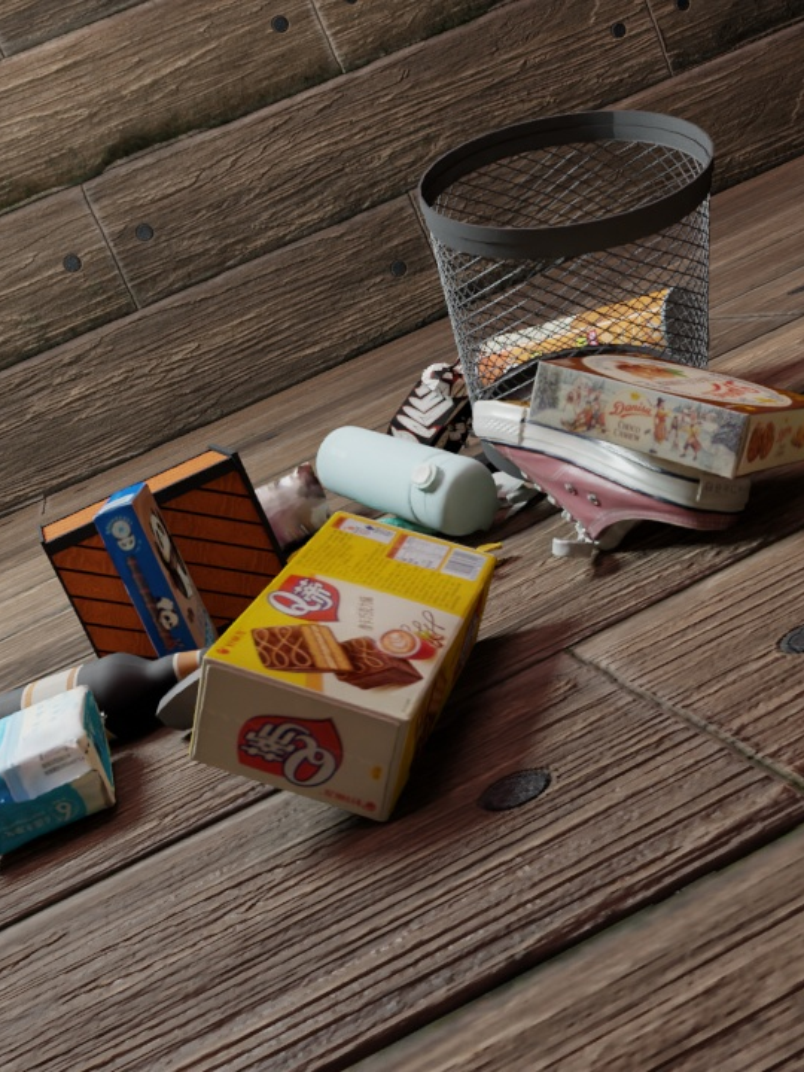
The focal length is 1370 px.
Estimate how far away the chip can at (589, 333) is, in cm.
128.0
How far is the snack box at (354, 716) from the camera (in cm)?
76.4
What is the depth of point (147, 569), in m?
1.04
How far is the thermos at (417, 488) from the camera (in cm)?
117.0
